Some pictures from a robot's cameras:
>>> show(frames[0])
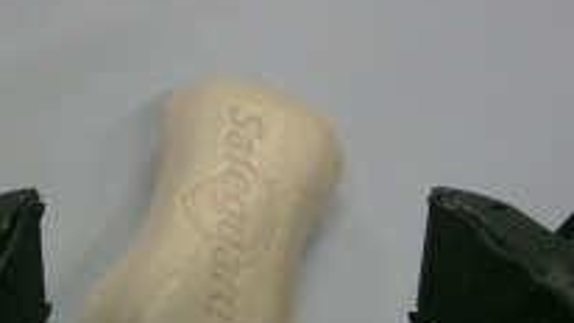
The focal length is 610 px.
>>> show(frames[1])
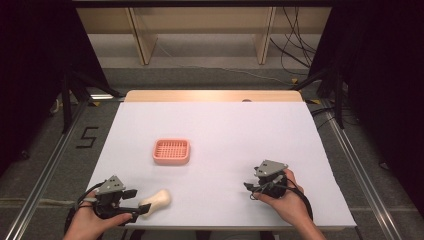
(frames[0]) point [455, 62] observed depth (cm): 23.6
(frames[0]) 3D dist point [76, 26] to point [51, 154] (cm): 4.8
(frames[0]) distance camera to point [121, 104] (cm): 18.0
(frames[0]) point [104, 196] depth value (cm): 16.4
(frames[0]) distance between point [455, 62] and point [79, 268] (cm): 15.6
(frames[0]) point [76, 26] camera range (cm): 18.8
